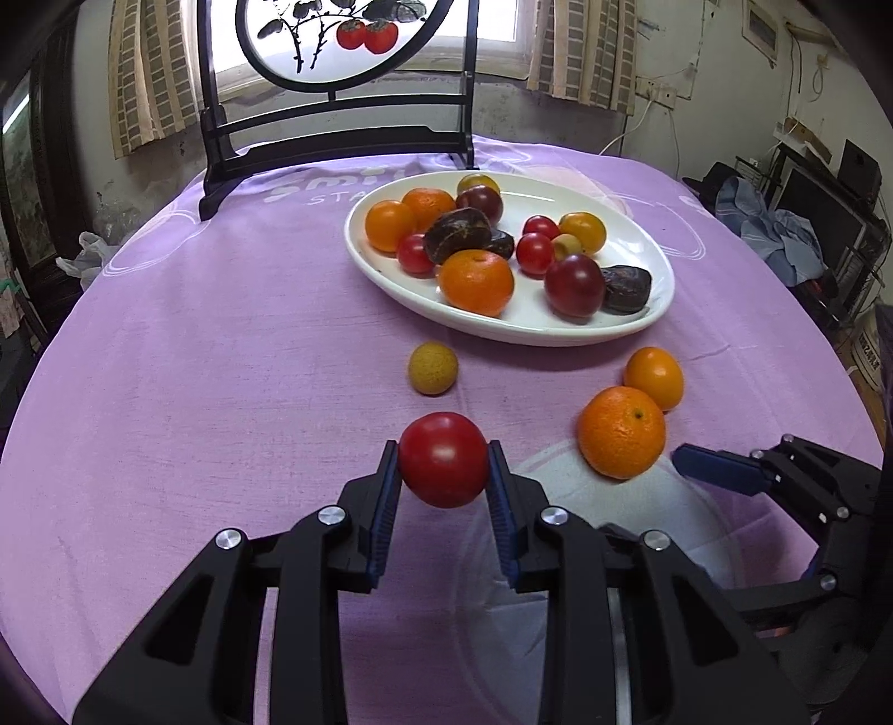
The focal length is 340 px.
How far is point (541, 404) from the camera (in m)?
0.17
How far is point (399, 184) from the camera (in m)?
0.29
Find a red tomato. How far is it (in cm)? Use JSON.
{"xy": [442, 458], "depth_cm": 10.2}
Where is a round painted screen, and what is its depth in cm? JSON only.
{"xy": [335, 140], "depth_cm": 36.2}
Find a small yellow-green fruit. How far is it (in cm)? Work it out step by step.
Pixel: (433, 368)
Endpoints: (432, 342), (432, 396)
Size in pixels = 396 - 342 = 54 px
Actual size: about 2.7 cm
Distance = focal length * actual size / size in pixels = 340 * 2.7 / 54 = 17.0 cm
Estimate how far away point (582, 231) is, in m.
0.24
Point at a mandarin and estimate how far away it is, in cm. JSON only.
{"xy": [621, 433], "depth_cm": 13.0}
